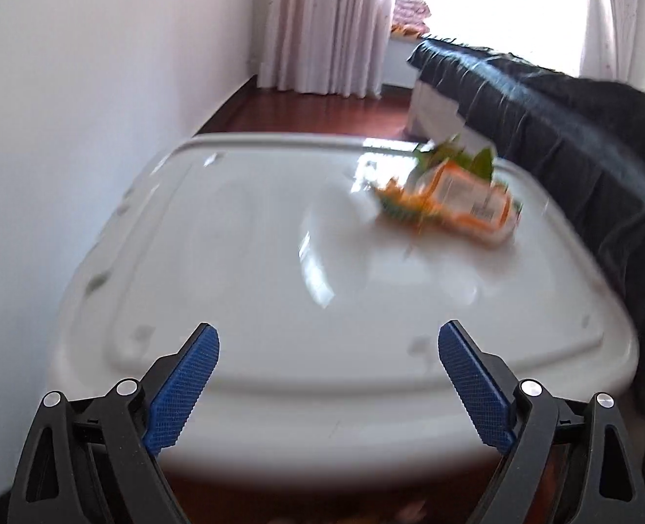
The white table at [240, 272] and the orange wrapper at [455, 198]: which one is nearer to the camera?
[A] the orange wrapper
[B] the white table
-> B
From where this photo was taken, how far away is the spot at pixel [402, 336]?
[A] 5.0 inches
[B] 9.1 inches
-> B
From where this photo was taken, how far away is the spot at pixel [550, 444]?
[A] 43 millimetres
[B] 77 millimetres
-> A
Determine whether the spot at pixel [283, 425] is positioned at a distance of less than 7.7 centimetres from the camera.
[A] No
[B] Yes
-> A
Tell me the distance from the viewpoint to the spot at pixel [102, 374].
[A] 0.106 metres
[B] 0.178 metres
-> B
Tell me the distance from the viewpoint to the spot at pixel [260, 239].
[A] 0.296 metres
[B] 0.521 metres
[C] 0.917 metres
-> A
